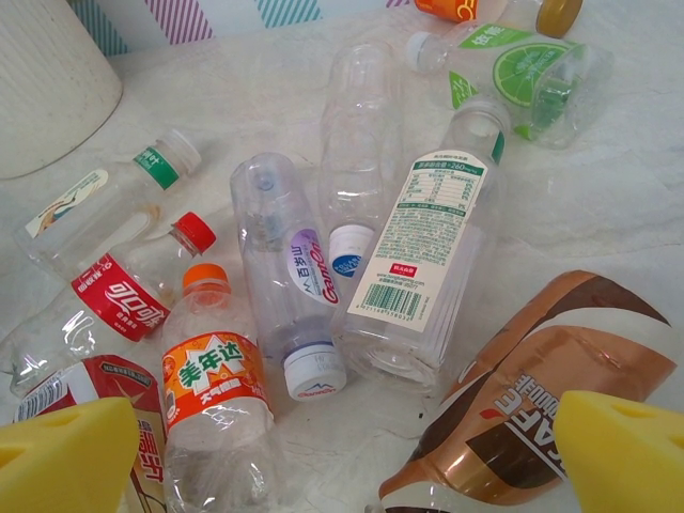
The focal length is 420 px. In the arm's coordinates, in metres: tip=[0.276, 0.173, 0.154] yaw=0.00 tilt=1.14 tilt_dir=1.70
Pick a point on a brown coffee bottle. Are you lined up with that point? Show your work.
Brown coffee bottle: at (534, 418)
Where the gripper would land if lowered vertically: (412, 492)
Offset right in the image ≈ 0.052 m
Offset up in the image ≈ 0.020 m
Image right, in the arm's axes = (cos(yaw), sin(yaw)) = (cos(0.00), sin(0.00)) = (1.000, 0.000)
Image up, in the arm's axes = (-sin(yaw), cos(yaw)) = (0.000, 1.000)
Move = offset right × image right + offset up × image up = 0.052 × (1.000, 0.000) + 0.020 × (0.000, 1.000) = (0.052, 0.020) m
New position = tip + move = (0.276, 0.173) + (0.052, 0.020) = (0.328, 0.193) m
Length of the move = √(0.052² + 0.020²) = 0.056 m
Lined up (within 0.02 m)? 0.056 ≥ 0.02, so no
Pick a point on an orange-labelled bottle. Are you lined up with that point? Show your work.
Orange-labelled bottle: at (208, 386)
Where the gripper would land if lowered vertically: (412, 492)
Offset right in the image ≈ -0.093 m
Offset up in the image ≈ 0.048 m
Image right, in the arm's axes = (cos(yaw), sin(yaw)) = (cos(0.00), sin(0.00)) = (1.000, 0.000)
Image up, in the arm's axes = (-sin(yaw), cos(yaw)) = (0.000, 1.000)
Move = offset right × image right + offset up × image up = -0.093 × (1.000, 0.000) + 0.048 × (0.000, 1.000) = (-0.093, 0.048) m
New position = tip + move = (0.276, 0.173) + (-0.093, 0.048) = (0.183, 0.221) m
Length of the move = √((-0.093)² + 0.048²) = 0.105 m
Lined up (within 0.02 m)? 0.105 ≥ 0.02, so no
